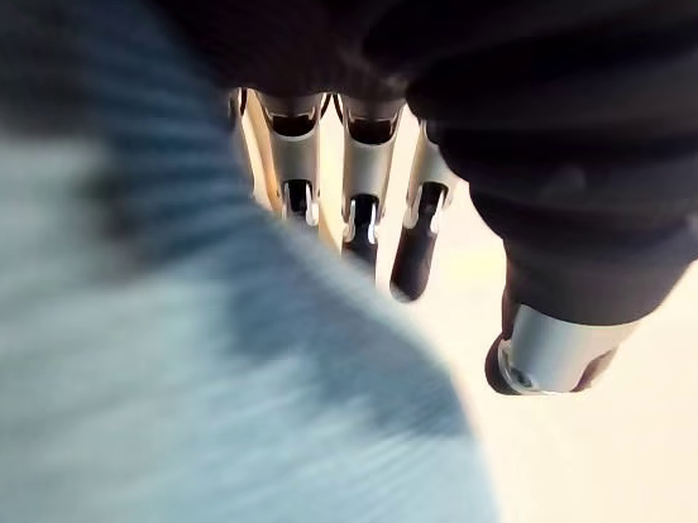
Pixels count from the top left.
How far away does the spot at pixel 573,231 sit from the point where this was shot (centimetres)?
~6.1 centimetres

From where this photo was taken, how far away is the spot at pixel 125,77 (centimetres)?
~5.1 centimetres

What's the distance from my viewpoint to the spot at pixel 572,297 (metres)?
~0.075 metres

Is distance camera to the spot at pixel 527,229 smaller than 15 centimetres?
yes

